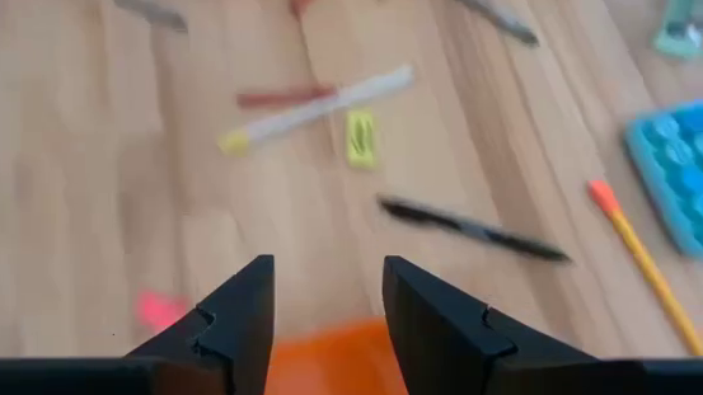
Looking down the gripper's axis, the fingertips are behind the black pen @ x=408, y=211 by twenty centimetres.
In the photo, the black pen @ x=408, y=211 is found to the right of the gripper.
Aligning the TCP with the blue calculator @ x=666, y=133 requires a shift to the right.
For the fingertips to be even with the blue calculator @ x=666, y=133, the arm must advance nineteen centimetres.
